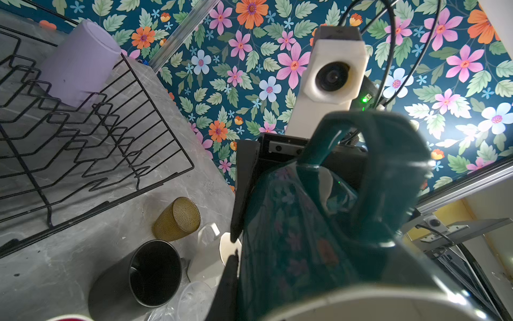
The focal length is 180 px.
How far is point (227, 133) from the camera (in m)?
0.779
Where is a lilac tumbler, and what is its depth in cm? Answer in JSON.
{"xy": [77, 69], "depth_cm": 30.4}
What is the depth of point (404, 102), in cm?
60.2
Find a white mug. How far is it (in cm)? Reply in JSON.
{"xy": [205, 269], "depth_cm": 35.1}
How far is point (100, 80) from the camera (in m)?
0.334
